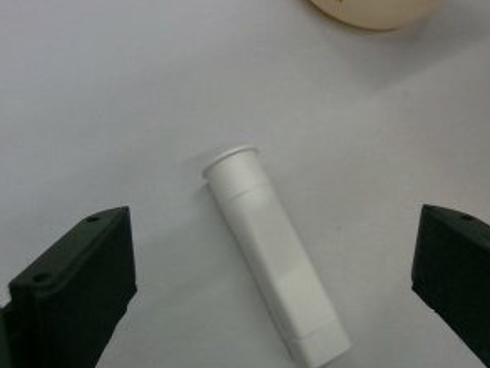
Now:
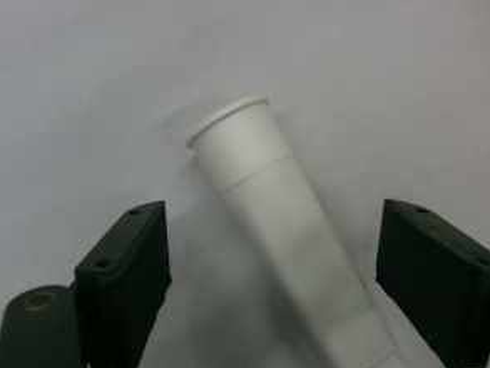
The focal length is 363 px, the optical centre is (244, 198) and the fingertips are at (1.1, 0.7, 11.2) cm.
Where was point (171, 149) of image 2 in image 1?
[187, 180]
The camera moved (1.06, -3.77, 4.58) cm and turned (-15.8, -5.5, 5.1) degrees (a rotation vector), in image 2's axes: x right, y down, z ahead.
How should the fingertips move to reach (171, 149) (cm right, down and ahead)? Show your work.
Match in image 1: (187, 180)
Lens distortion: small
Without the rotation = (187, 180) rotated by (15.8, 5.5, -5.1) degrees = (214, 80)
Shift in y = 80 − 149 = -69 px
Pixels from centre = 80 − 198 = -118 px
Depth = (focal length × move down − pixels from centre × move ahead) ÷ shift = (363 × (-3.77) − (-118) × 4.58) ÷ (-69) = (-1368.51 − (-540.44)) ÷ (-69) = -828.07 ÷ (-69) = 12.0 cm
Right of the camera = (x − centre x) × depth ÷ focal length = (171 − 244) × 12.0 ÷ 363 = -2.4 cm
Down from the camera = (y − centre y) × depth ÷ focal length = (149 − 198) × 12.0 ÷ 363 = -1.6 cm
Offset = (right, down, depth) − fingertips = (-2.4, -1.6, 12.0) − (1.1, 0.7, 11.2) = (-3.5, -2.3, 0.8) cm
Would the fingertips close on that exact spot? no
